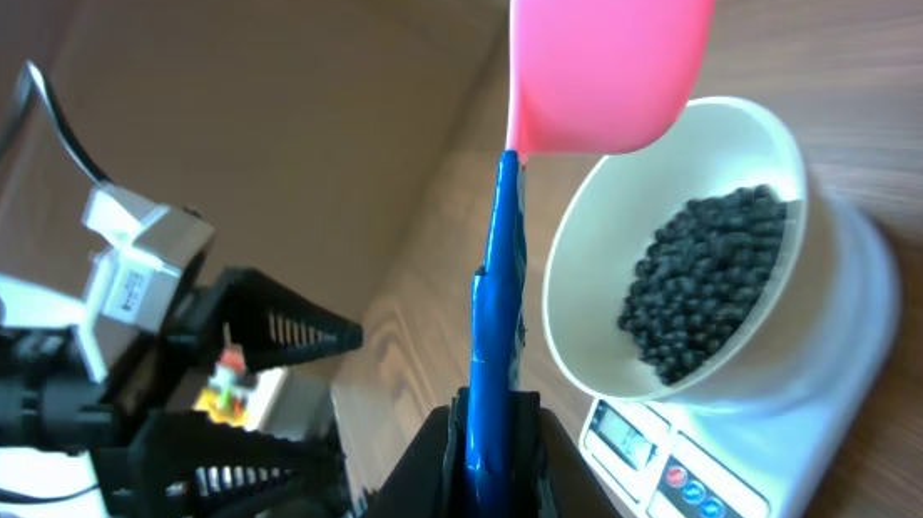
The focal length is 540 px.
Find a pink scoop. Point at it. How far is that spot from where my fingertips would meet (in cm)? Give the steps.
Where the fingertips would meet: at (494, 433), depth ≈ 9.5 cm
Pink scoop: at (611, 10), depth ≈ 10.3 cm
Forward = object depth - fingertip depth = 10.3 - 9.5 = 0.8 cm
Right of the fingertips ≈ 2.2 cm
Down from the fingertips ≈ -7.8 cm
Straight-line distance = √(forward² + right² + down²) = √(0.8² + 2.2² + (-7.8)²) = 8.1 cm
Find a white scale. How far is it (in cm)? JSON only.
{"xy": [714, 472], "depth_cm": 28.8}
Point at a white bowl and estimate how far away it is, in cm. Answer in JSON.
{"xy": [726, 149], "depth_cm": 30.4}
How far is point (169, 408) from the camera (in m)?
0.26
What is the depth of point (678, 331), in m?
0.30
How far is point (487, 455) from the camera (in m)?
0.07
